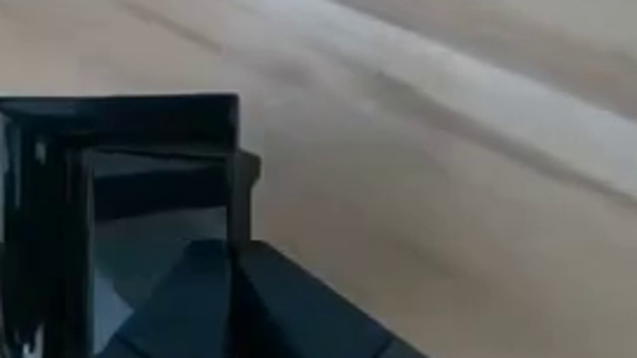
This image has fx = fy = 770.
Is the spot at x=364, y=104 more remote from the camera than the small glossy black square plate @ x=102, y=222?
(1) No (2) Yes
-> 2
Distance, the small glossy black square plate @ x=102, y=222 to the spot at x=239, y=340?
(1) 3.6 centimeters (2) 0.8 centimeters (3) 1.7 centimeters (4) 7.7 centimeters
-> 1
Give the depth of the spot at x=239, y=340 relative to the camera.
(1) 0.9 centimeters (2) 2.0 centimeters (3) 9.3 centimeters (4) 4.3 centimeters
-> 3
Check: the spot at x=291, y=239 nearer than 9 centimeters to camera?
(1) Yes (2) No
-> 2
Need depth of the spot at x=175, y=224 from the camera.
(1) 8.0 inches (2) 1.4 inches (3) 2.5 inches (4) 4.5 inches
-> 4
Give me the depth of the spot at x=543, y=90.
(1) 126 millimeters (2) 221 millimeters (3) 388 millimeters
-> 1
